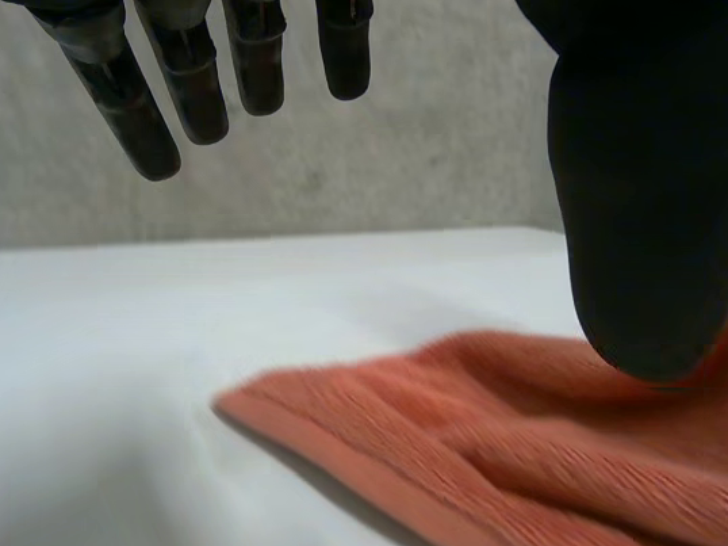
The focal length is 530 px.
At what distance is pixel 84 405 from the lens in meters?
0.278

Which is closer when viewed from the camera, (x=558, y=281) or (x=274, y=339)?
(x=274, y=339)

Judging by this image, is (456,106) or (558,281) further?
(456,106)

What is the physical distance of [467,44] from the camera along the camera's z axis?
0.767 m

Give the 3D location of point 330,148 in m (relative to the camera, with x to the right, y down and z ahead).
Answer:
(-0.043, -0.161, 0.690)

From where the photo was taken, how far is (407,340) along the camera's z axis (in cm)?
37.8

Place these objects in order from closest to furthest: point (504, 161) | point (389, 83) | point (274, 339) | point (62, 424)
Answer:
point (62, 424), point (274, 339), point (389, 83), point (504, 161)

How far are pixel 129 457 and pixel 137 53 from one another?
1.458 feet

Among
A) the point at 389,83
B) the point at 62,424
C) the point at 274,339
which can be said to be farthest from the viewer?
the point at 389,83

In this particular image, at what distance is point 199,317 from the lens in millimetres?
402

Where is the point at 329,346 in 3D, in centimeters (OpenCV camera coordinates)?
(-2.4, 5.0, 36.3)

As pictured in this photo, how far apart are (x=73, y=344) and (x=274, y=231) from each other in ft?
1.158

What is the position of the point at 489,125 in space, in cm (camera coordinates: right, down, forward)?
(19.5, -23.0, 83.4)

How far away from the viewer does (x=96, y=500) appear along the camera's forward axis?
0.208m

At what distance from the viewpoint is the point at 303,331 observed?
0.385 metres

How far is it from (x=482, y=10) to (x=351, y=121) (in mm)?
266

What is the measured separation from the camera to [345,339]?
0.375 metres

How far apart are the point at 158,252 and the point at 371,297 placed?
9.65 inches

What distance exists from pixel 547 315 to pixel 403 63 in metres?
0.425

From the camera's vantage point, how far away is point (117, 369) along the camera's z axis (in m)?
0.320

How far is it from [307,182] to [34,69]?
31.3 centimetres

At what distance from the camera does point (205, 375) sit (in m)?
0.316

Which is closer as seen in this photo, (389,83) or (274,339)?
(274,339)
